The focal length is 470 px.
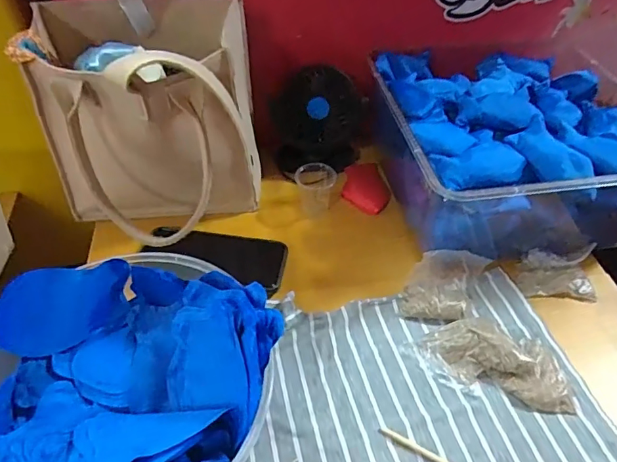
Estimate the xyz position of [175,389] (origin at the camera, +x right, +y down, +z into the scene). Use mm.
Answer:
(-109, 130, 386)

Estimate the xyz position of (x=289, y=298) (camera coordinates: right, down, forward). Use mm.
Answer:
(-20, 70, 493)

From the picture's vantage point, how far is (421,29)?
2.006 feet

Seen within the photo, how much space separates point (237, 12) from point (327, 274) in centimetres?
31.2

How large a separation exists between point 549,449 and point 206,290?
32.5 cm

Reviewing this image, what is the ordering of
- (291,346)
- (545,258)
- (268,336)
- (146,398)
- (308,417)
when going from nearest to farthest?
(268,336) < (146,398) < (308,417) < (291,346) < (545,258)

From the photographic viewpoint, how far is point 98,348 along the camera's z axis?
405 millimetres

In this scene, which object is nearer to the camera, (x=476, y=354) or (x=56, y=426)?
(x=56, y=426)

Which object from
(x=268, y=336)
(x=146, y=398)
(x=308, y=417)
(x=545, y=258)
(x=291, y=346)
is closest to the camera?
(x=268, y=336)

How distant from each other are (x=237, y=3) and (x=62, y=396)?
0.429 metres

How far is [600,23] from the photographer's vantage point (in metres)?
0.655

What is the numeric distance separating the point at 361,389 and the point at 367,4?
0.453 m

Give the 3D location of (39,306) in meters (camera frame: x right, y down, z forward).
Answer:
(-0.222, 0.062, 0.389)

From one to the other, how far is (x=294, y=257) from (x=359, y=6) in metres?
0.321

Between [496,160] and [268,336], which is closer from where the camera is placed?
[268,336]

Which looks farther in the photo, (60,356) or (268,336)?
(60,356)

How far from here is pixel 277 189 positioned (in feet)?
2.087

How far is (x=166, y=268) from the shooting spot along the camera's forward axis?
1.386 feet

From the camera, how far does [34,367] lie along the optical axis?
39.4 centimetres

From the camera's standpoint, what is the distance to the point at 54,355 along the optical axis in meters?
0.400

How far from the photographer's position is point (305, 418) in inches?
16.66

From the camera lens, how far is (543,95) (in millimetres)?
588

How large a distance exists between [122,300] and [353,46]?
0.414m
